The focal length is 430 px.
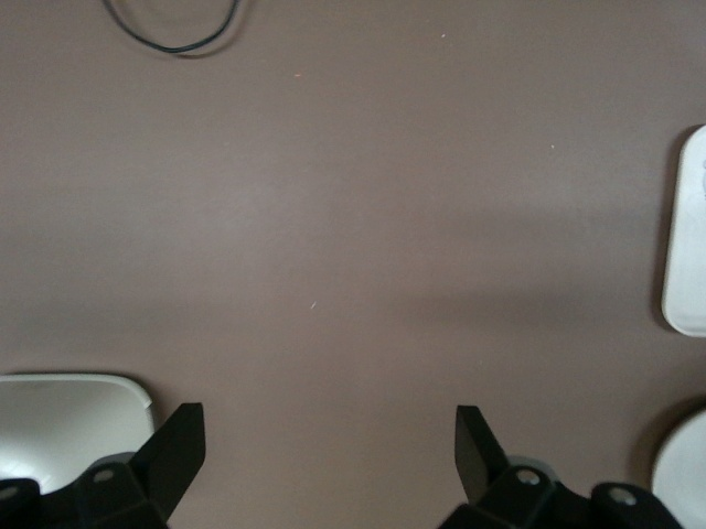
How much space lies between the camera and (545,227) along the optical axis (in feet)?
1.498

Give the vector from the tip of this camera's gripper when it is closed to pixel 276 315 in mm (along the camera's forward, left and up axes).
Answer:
(317, 80, 10)

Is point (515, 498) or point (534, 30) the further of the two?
point (534, 30)

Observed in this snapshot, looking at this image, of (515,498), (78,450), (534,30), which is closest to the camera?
(515,498)

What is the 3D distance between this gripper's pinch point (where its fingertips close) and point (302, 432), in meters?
0.361

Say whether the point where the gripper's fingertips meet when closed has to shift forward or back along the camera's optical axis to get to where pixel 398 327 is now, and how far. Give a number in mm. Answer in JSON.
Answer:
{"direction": "forward", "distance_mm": 313}

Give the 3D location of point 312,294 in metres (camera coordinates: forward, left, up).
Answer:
(0.476, 0.049, -0.028)

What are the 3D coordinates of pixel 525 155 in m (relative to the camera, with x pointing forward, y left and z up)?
(0.448, -0.178, 0.119)

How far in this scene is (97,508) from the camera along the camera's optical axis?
0.094 m

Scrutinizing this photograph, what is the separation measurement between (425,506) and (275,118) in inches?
18.71

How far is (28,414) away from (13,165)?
0.890ft

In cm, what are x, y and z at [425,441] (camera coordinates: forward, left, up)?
(49.3, -8.0, -19.9)

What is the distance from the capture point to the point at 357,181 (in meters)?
0.458

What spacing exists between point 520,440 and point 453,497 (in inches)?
4.09

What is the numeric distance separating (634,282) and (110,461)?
508 millimetres

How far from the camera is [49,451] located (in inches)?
14.15

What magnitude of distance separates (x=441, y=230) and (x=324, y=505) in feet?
1.156

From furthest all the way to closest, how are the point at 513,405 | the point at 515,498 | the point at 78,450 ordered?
1. the point at 513,405
2. the point at 78,450
3. the point at 515,498

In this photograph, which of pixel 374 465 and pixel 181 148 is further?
pixel 374 465

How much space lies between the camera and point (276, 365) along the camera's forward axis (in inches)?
19.23

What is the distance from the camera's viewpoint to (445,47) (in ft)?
1.436

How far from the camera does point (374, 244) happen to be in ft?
1.530

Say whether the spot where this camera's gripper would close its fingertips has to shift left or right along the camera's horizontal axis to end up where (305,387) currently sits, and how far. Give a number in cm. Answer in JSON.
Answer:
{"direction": "left", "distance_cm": 4.9}

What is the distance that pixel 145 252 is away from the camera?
0.478 metres

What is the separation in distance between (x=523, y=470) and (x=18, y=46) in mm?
605

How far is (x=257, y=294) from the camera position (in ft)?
1.570
